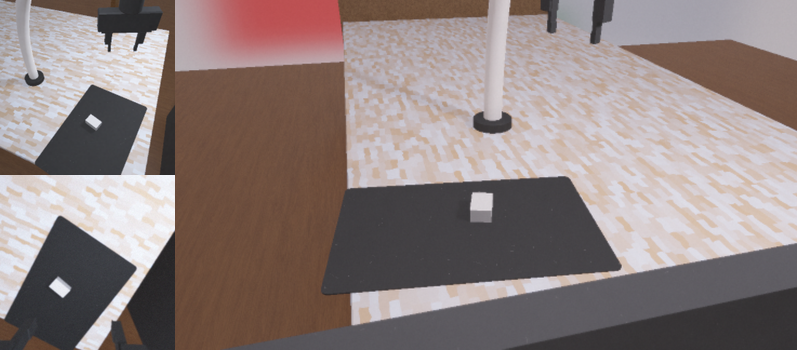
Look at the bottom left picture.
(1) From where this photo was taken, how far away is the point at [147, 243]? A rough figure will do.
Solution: Approximately 37 cm.
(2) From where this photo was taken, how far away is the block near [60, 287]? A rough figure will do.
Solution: Approximately 39 cm.
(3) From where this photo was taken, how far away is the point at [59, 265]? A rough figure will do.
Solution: Approximately 40 cm.
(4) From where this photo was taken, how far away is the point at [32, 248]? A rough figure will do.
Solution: Approximately 40 cm.
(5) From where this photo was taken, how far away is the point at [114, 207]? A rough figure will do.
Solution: Approximately 36 cm.
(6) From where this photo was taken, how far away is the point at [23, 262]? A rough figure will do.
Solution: Approximately 41 cm.
